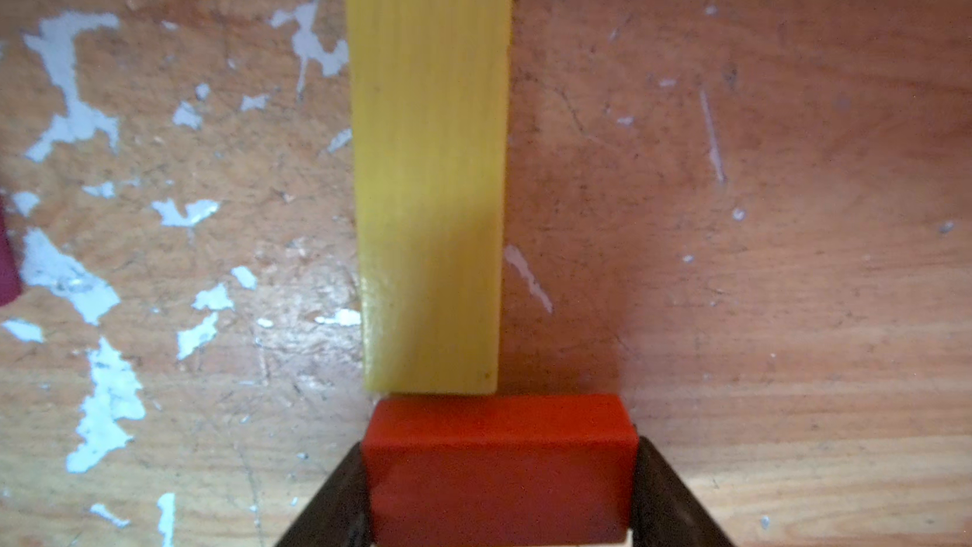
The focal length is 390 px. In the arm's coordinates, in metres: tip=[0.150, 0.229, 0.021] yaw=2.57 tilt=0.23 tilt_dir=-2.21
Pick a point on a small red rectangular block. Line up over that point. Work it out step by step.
Small red rectangular block: at (485, 470)
Where the gripper would land: (506, 464)
Error right in the picture ~ -0.005 m
Error up in the picture ~ 0.006 m
Picture right, in the arm's axes = (cos(yaw), sin(yaw)) = (cos(2.57), sin(2.57)) = (-0.841, 0.541)
Picture up, in the arm's axes = (-sin(yaw), cos(yaw)) = (-0.541, -0.841)
Move = error right * picture right + error up * picture up = -0.005 * (-0.841, 0.541) + 0.006 * (-0.541, -0.841) = (0.001, -0.008) m
Target = tip + move = (0.150, 0.229) + (0.001, -0.008) = (0.151, 0.221) m
Length of the move = sqrt(0.001**2 + (-0.008)**2) = 0.008 m
Lined up already (within 0.02 m)? 0.008 < 0.02, so yes
